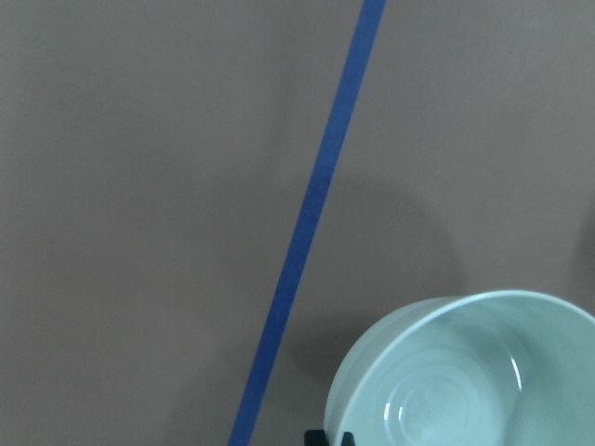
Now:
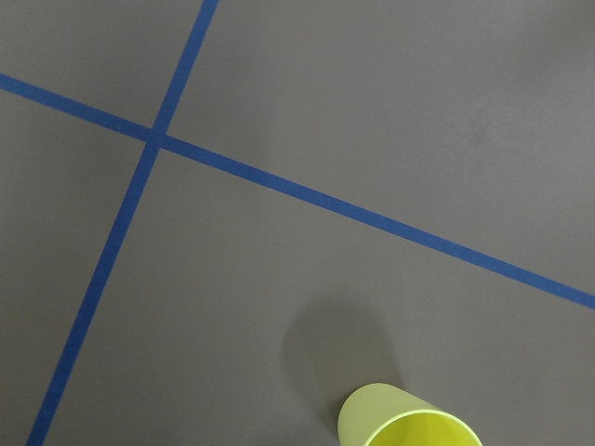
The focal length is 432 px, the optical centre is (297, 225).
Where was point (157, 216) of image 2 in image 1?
out of view
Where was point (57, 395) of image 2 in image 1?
[330, 144]
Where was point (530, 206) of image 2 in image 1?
out of view
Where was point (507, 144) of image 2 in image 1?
out of view
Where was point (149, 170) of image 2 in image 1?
out of view
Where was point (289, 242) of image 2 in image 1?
out of view
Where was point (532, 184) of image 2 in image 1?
out of view
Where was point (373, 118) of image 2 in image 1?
out of view
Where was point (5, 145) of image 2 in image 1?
out of view
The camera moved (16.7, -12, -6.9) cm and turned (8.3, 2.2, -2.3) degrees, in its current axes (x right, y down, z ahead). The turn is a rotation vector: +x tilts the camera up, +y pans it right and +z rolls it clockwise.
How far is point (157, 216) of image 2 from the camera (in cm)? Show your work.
Match in image 1: out of view, so can't triangulate
Depth: about 29.7 cm
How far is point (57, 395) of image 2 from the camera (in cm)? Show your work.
Match in image 1: (330, 144)
Lens distortion: small
Corrected for the turn = (330, 144) rotated by (-8.3, -2.2, 2.3) degrees = (315, 209)
Disparity in x = 315 - 57 = 258 px
Pixels from centre = 315 - 297 = 18 px
Depth = (focal length * move right - pixels from centre * move ahead) / disparity = (432 * 16.7 - 18 * (-6.9)) / 258 = (7214.4 - (-124.2)) / 258 = 7338.6 / 258 = 28.4 cm
